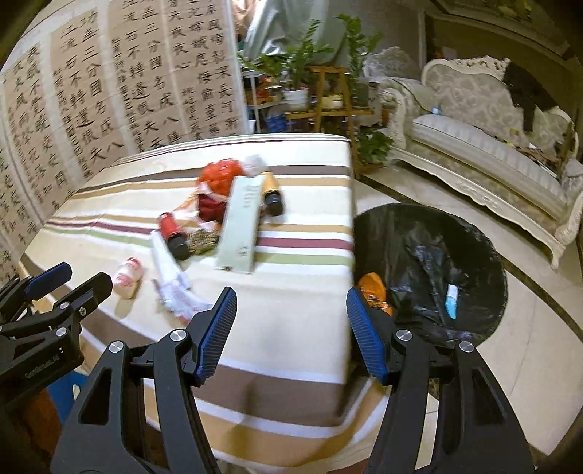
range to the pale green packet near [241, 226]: 20 cm
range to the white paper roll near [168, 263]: 19 cm
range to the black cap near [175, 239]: 20 cm
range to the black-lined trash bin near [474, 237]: 29 cm
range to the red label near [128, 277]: 17 cm
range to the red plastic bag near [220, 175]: 26 cm
